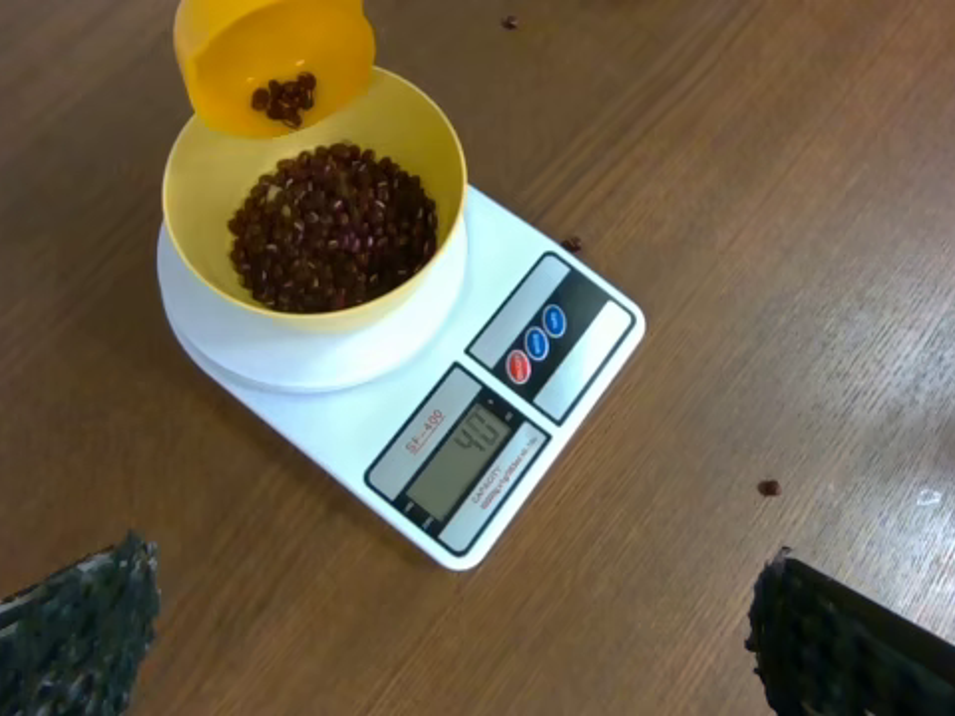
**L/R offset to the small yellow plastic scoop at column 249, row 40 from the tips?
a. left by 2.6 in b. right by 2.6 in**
a

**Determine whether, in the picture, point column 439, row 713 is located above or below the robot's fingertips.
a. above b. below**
b

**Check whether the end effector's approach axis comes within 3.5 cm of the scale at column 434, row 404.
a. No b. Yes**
a

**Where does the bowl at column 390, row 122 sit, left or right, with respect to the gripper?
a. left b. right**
a

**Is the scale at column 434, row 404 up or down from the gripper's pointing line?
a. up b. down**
b

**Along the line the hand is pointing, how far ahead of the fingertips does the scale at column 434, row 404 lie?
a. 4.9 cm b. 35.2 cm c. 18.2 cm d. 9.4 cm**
c

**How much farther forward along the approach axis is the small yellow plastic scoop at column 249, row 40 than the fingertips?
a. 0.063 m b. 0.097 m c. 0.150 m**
c

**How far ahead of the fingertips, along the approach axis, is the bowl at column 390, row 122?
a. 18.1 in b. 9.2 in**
b

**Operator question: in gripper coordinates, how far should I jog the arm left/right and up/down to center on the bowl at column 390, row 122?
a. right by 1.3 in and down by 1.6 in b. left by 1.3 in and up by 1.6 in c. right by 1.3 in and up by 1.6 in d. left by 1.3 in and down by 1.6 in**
b

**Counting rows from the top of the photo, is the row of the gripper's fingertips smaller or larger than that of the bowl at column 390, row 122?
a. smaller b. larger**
b

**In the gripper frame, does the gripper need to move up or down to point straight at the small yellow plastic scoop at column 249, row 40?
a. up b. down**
a

